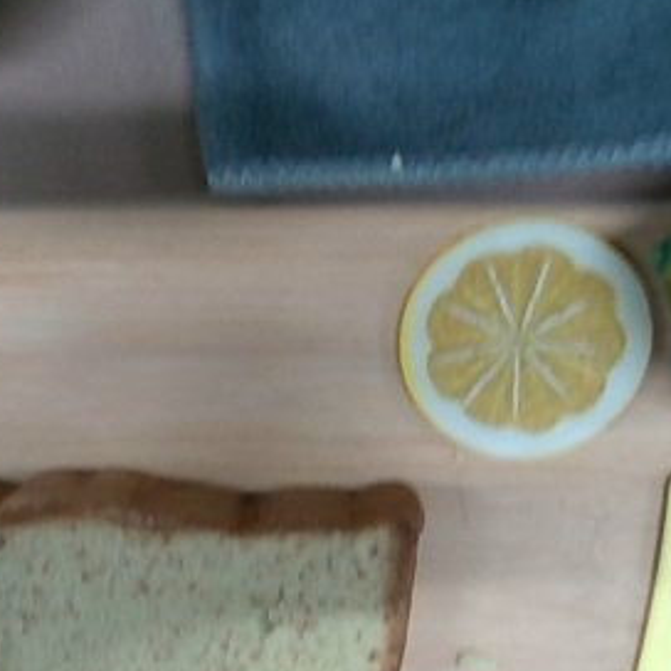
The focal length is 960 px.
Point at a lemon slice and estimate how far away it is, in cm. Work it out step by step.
Position in the image: (526, 321)
Edges: (400, 339), (650, 339)
Size in pixels = 650 − 400 = 250 px
Real size ≈ 5.8 cm
Depth = focal length × real size / size in pixels = 960 × 5.8 / 250 = 22.3 cm
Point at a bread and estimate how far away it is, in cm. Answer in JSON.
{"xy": [117, 664], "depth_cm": 24.3}
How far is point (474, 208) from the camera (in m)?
0.22
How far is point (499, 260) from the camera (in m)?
0.22
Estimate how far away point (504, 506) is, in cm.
24.2
